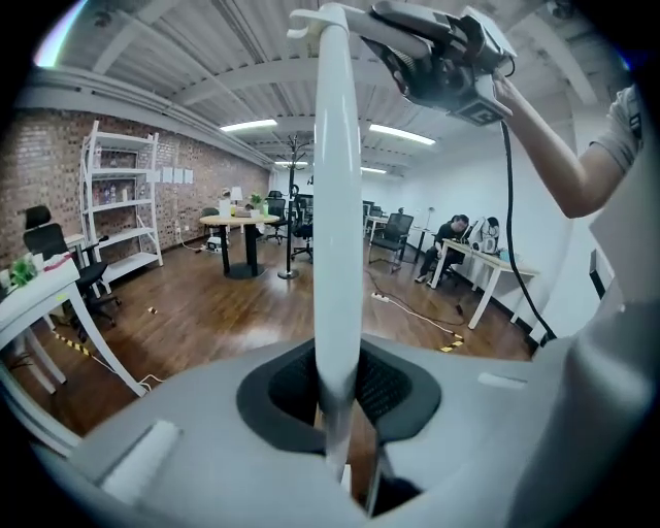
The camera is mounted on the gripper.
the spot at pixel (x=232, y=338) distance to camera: 1.0 meters
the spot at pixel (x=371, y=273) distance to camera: 2.5 meters
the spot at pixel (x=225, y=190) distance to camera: 1.7 meters
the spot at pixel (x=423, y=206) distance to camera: 4.1 meters
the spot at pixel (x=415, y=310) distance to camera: 1.6 meters
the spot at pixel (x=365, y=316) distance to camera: 1.5 meters
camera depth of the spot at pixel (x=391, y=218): 2.9 meters
